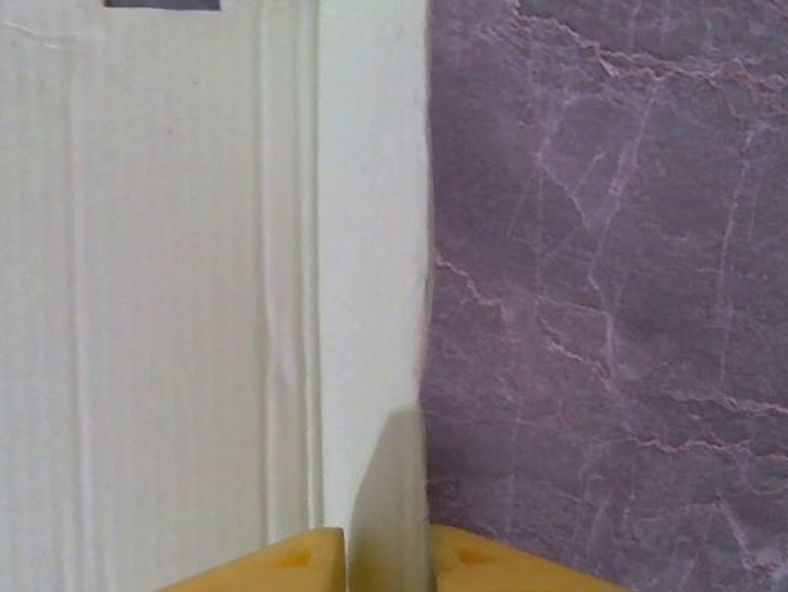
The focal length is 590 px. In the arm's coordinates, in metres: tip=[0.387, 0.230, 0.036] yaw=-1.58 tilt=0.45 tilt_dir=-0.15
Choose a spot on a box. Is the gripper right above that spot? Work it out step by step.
Box: pixel (162, 207)
Going straight down, the gripper lands at: (384, 552)
Gap right in the picture ≈ -0.039 m
Gap up in the picture ≈ 0.057 m
Picture right, in the arm's axes = (cos(yaw), sin(yaw)) = (cos(-1.58), sin(-1.58)) = (-0.009, -1.000)
Picture up, in the arm's axes = (-sin(yaw), cos(yaw)) = (1.000, -0.009)
Move = gap right · picture right + gap up · picture up = -0.039 · (-0.009, -1.000) + 0.057 · (1.000, -0.009) = (0.057, 0.038) m
New position = tip + move = (0.387, 0.230) + (0.057, 0.038) = (0.444, 0.268) m
Distance to move = √(0.057² + 0.038²) = 0.069 m
Lined up (within 0.02 m)? 0.069 ≥ 0.02, so no
